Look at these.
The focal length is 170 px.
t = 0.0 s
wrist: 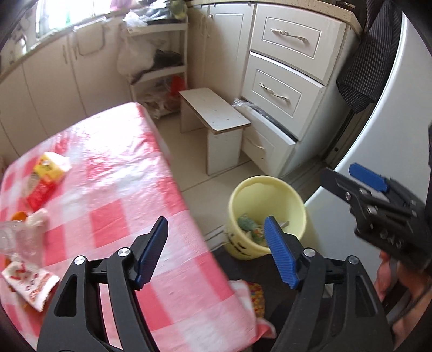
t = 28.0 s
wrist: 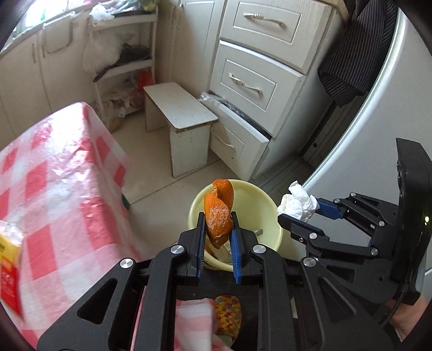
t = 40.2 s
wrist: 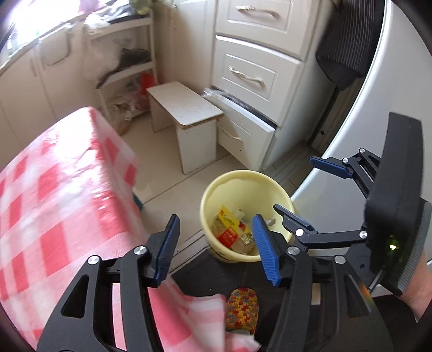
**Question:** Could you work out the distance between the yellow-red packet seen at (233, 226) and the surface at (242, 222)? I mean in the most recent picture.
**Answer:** 8.2 centimetres

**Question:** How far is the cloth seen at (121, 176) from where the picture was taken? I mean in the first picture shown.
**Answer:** 21.8 centimetres

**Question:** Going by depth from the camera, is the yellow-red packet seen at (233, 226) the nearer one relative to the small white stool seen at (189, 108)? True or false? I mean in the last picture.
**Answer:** true

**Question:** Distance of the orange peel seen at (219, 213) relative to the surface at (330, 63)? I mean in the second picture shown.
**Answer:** 45.5 centimetres

